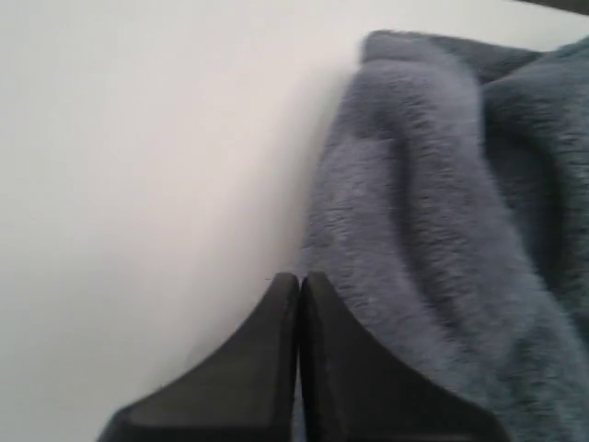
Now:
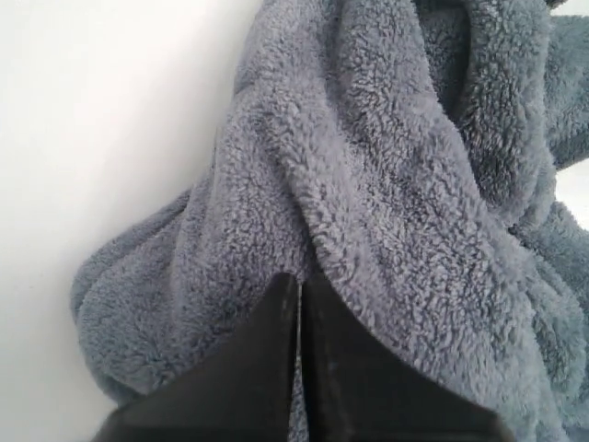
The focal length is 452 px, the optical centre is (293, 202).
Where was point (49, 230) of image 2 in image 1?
[146, 361]
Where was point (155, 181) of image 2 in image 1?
[241, 309]
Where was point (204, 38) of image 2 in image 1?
[280, 161]
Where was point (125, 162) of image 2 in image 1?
[212, 291]
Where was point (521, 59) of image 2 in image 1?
out of view
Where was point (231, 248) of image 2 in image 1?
out of view
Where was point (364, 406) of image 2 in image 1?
on the gripper
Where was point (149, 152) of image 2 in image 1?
[233, 280]
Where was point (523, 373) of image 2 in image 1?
out of view
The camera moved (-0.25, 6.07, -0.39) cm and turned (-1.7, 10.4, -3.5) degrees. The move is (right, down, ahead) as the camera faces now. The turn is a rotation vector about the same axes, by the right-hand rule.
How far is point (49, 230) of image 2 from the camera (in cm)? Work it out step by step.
In image 1: (146, 361)
Lens distortion: small
With the camera's turn undone = (146, 361) rotated by (1.7, -10.4, 3.5) degrees = (40, 346)
Disparity in y = 346 - 230 = 116 px
Pixels from centre = 346 - 202 = 144 px
Depth = (focal length * move down - pixels from centre * move ahead) / disparity = (452 * 6.07 - 144 * (-0.39)) / 116 = (2743.64 - (-56.16)) / 116 = 2799.8 / 116 = 24.1 cm
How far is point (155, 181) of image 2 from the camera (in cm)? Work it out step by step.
In image 1: (241, 309)
Lens distortion: small
With the camera's turn undone = (241, 309) rotated by (1.7, -10.4, 3.5) degrees = (149, 293)
Disparity in y = 293 - 181 = 112 px
Pixels from centre = 293 - 202 = 91 px
Depth = (focal length * move down - pixels from centre * move ahead) / disparity = (452 * 6.07 - 91 * (-0.39)) / 112 = (2743.64 - (-35.49)) / 112 = 2779.13 / 112 = 24.8 cm
